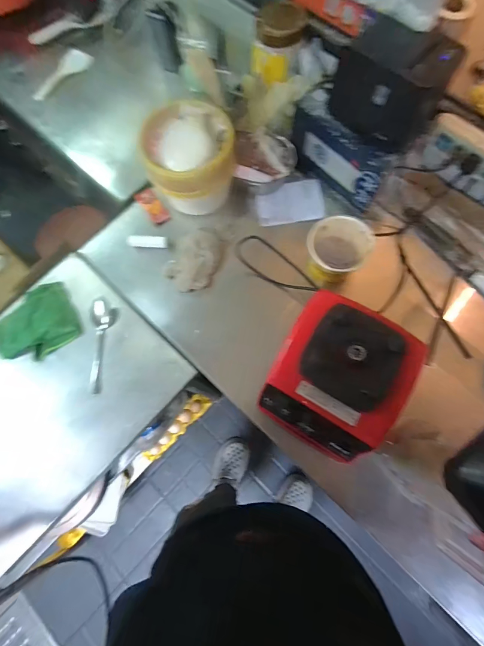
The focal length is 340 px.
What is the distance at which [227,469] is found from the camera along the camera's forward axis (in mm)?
1289

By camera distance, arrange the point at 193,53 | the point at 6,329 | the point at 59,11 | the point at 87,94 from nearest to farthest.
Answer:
the point at 193,53, the point at 6,329, the point at 87,94, the point at 59,11

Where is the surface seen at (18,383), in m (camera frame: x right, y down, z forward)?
(-0.460, 0.125, 0.692)

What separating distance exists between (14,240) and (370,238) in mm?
1751

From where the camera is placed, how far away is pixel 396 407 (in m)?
0.469

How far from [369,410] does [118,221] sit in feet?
2.116

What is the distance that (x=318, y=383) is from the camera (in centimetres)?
48.8

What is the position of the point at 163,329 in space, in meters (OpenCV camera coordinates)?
(-0.162, 0.014, 0.690)

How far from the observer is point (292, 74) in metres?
0.705

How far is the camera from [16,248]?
5.555 feet

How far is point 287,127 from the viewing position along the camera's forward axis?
0.726 meters

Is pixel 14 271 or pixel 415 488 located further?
pixel 14 271

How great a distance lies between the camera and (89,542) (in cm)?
124.3

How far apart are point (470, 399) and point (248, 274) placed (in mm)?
488

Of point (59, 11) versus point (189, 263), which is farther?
point (59, 11)

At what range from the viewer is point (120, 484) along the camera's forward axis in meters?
1.126

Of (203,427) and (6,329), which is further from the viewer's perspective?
(203,427)

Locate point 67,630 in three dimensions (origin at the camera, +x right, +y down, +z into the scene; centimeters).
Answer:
(-62.3, 109.5, 119.6)

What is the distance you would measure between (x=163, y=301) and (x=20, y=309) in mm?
300

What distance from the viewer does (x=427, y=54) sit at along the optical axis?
0.514m

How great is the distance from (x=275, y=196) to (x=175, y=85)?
0.424 m

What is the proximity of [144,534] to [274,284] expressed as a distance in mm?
1130

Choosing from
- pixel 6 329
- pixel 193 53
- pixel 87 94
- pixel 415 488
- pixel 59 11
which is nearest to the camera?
pixel 415 488
